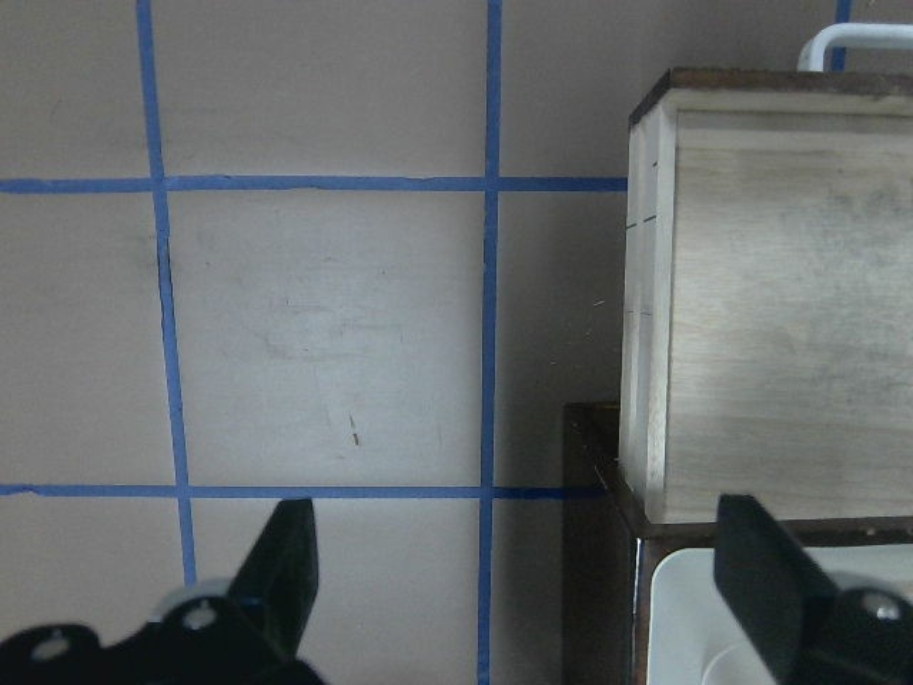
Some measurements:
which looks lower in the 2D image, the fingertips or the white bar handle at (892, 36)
The fingertips

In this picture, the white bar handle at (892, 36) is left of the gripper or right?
Right

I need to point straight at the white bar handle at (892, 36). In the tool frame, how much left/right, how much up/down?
Right: 20.0 centimetres, up: 15.3 centimetres

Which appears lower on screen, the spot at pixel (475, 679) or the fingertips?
The spot at pixel (475, 679)

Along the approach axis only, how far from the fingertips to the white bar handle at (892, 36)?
21.9 centimetres

